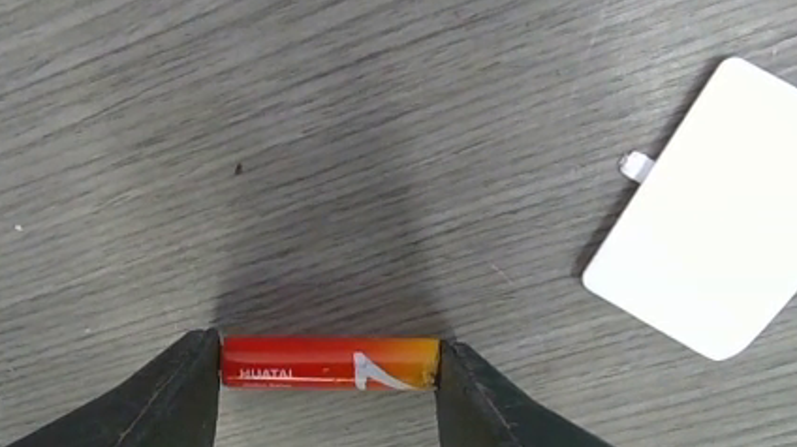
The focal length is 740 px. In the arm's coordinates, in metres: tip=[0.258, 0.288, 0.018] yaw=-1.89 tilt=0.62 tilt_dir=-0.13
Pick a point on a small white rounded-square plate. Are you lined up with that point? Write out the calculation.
Small white rounded-square plate: pixel (764, 175)
Going straight down, the gripper lands at: (325, 358)
Gap right in the picture ≈ 0.079 m
Gap up in the picture ≈ 0.039 m
Picture right, in the arm's axes = (cos(yaw), sin(yaw)) = (cos(-1.89), sin(-1.89)) = (-0.314, -0.949)
Picture up, in the arm's axes = (-sin(yaw), cos(yaw)) = (0.949, -0.314)
Move = gap right × picture right + gap up × picture up = 0.079 × (-0.314, -0.949) + 0.039 × (0.949, -0.314) = (0.012, -0.087) m
Goal = tip + move = (0.258, 0.288) + (0.012, -0.087) = (0.270, 0.201) m
Distance to move = √(0.012² + (-0.087)²) = 0.088 m
Lined up (within 0.02 m)? 0.088 ≥ 0.02, so no
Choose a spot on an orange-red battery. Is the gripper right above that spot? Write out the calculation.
Orange-red battery: pixel (254, 363)
Going straight down, the gripper lands at: (325, 358)
Gap right in the picture ≈ -0.013 m
Gap up in the picture ≈ 0.001 m
Picture right, in the arm's axes = (cos(yaw), sin(yaw)) = (cos(-1.89), sin(-1.89)) = (-0.314, -0.949)
Picture up, in the arm's axes = (-sin(yaw), cos(yaw)) = (0.949, -0.314)
Move = gap right × picture right + gap up × picture up = -0.013 × (-0.314, -0.949) + 0.001 × (0.949, -0.314) = (0.005, 0.012) m
Goal = tip + move = (0.258, 0.288) + (0.005, 0.012) = (0.263, 0.300) m
Distance to move = √(0.005² + 0.012²) = 0.013 m
Lined up (within 0.02 m)? 0.013 < 0.02, so yes
